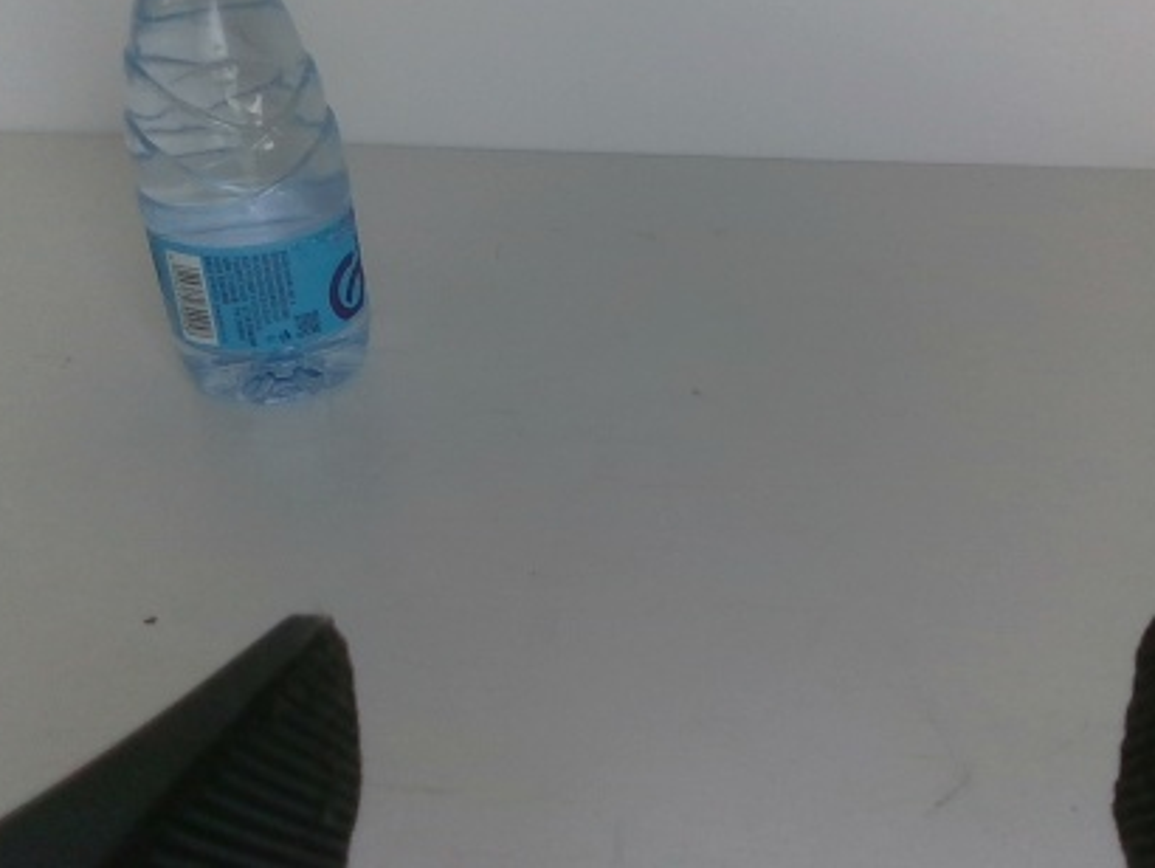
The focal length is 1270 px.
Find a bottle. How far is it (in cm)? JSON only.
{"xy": [232, 119], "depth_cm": 38.8}
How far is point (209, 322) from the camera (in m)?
0.410
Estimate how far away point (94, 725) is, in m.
0.306
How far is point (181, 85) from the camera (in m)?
0.382
